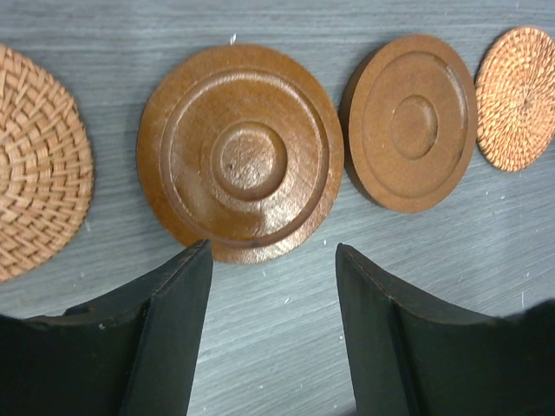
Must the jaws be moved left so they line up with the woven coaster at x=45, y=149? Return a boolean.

True

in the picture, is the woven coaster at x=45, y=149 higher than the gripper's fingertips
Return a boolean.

True

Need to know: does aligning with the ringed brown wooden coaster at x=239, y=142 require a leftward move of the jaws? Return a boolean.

True

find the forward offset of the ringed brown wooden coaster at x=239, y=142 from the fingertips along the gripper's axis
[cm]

5.2

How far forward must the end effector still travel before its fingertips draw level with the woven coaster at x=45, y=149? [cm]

2.4

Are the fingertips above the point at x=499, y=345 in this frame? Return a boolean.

True

